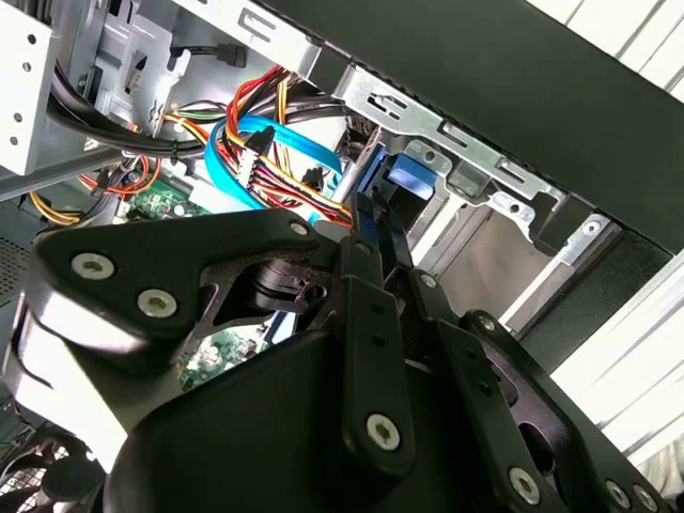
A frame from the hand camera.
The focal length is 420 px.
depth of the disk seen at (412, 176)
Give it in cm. 14.7 centimetres
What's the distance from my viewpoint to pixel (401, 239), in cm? 14.2 centimetres
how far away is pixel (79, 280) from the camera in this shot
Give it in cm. 6.6 centimetres
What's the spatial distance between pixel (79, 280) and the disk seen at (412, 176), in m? 0.109 metres
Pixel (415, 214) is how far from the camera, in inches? 6.4 inches
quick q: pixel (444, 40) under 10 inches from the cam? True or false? true
